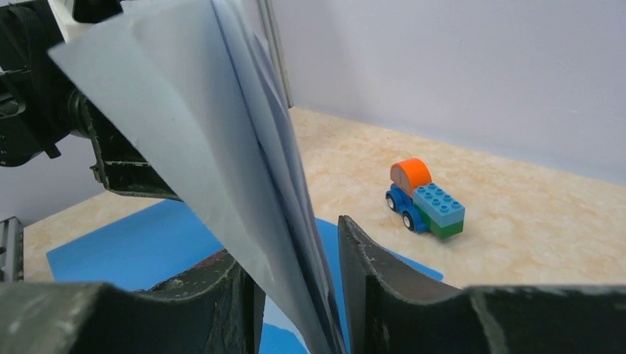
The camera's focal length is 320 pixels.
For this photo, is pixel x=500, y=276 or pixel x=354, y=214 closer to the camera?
pixel x=500, y=276
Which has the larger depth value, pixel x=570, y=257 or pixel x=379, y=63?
pixel x=379, y=63
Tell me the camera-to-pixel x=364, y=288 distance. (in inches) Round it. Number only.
3
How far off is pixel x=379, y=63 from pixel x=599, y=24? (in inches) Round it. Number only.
14
